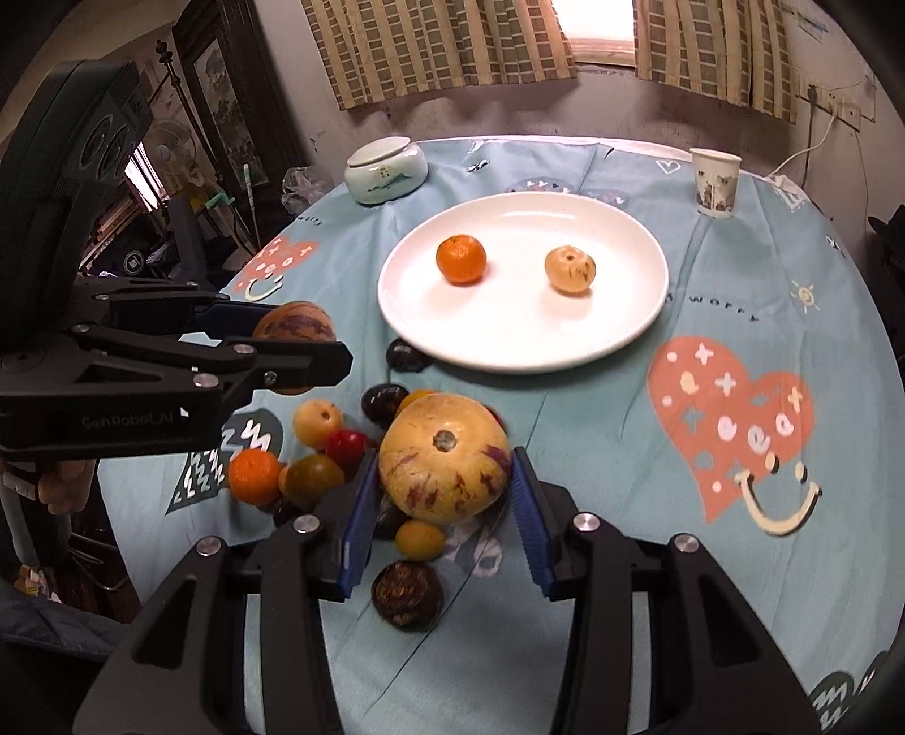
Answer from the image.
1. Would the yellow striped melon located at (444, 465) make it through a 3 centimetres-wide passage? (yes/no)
no
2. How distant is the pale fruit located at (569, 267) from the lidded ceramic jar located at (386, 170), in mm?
348 millimetres
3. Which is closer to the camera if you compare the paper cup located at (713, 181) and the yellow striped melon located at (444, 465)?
the yellow striped melon
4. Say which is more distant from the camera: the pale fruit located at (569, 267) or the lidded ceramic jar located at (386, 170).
the lidded ceramic jar
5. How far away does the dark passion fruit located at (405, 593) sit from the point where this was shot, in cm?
15.8 centimetres
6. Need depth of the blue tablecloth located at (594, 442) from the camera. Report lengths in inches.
8.0 inches
